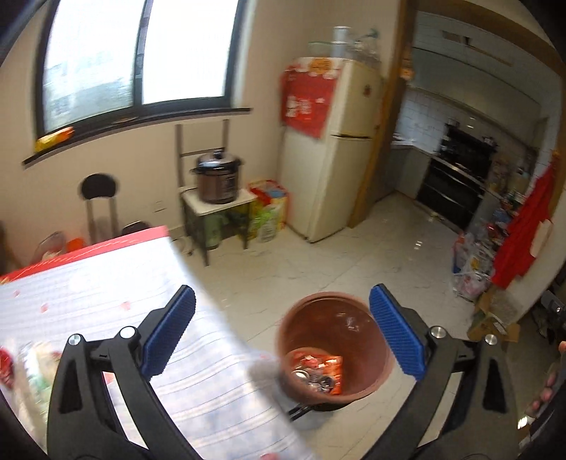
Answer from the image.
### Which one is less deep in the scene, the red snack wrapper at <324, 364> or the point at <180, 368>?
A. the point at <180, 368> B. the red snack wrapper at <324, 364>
A.

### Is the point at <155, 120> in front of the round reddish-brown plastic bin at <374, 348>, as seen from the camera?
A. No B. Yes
A.

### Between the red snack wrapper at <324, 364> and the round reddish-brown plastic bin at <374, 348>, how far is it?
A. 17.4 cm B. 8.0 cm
A.

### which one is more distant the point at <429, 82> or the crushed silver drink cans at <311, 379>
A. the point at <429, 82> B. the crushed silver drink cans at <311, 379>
A.

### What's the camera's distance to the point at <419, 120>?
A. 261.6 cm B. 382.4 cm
A.

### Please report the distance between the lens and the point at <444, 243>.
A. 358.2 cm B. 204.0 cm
B.

